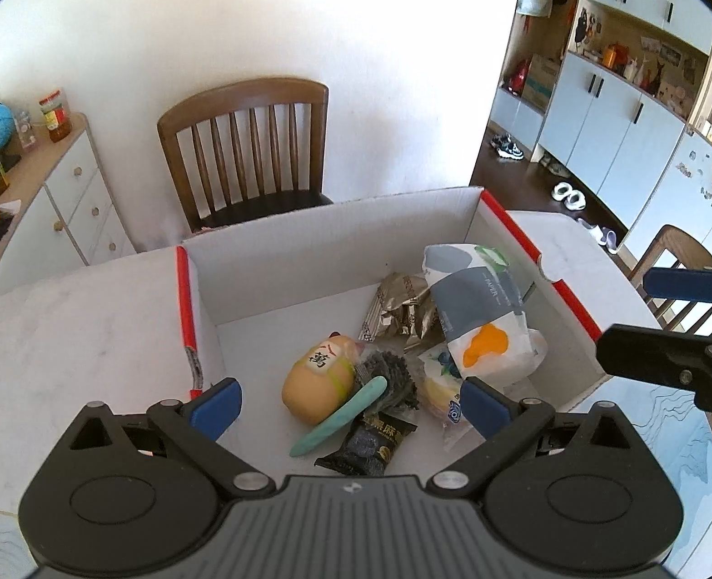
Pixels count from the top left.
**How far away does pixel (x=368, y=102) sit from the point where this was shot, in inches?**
35.3 inches

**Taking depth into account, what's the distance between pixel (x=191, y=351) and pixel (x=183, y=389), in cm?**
11.4 centimeters

